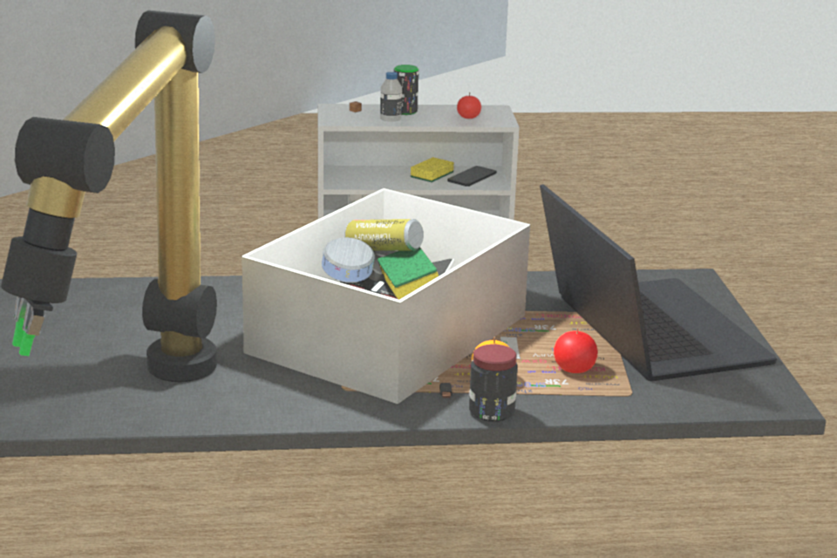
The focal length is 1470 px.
How much distance separates the camera from the laptop at pixel (617, 309) (feet)? Digits only.
7.8

How much distance separates the camera from the can at pixel (387, 234) (feet)? Digits only.
8.0

How much distance separates the camera from the surface at (259, 357) (feet)? Digits only.
7.8

How much distance separates the camera from the jar at pixel (493, 383) (feet)? Digits only.
7.1

How much distance separates the camera from the surface at (697, 330) (feet)? Digits only.
8.2

